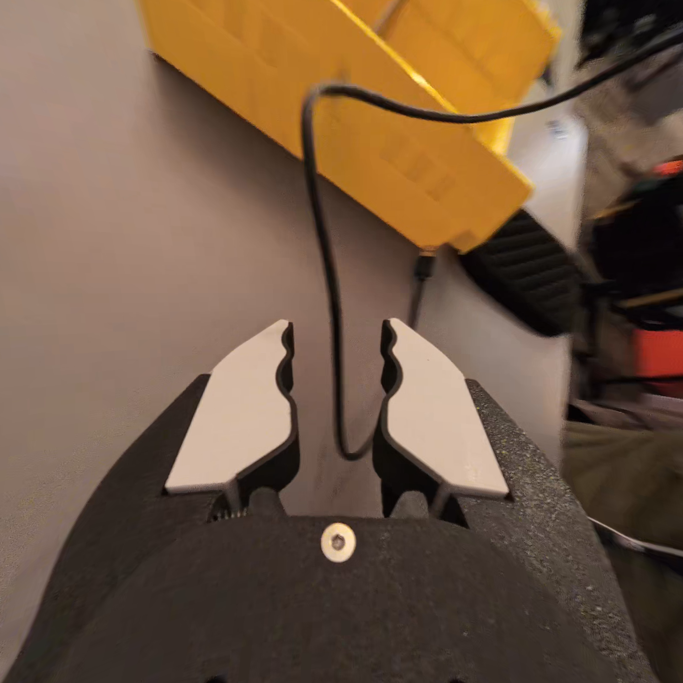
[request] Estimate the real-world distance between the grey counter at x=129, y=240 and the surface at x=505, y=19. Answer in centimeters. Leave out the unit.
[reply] 37
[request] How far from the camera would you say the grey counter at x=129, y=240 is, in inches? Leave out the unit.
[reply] 7
